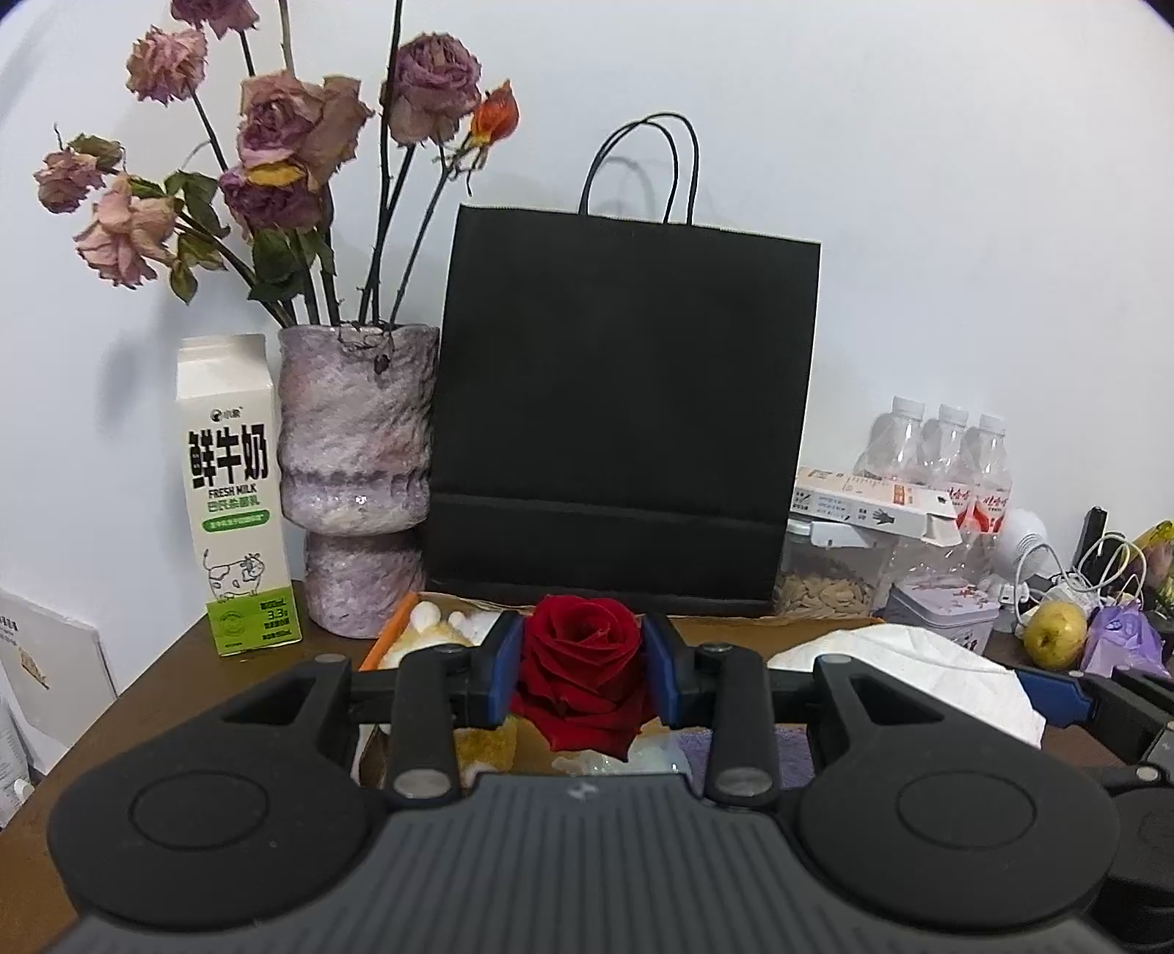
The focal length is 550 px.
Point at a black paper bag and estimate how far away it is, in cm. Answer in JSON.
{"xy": [621, 379], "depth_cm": 35.2}
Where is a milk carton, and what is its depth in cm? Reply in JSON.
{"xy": [221, 382], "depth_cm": 30.5}
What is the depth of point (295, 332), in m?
0.323
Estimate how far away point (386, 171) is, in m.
0.270
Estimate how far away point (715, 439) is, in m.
0.359
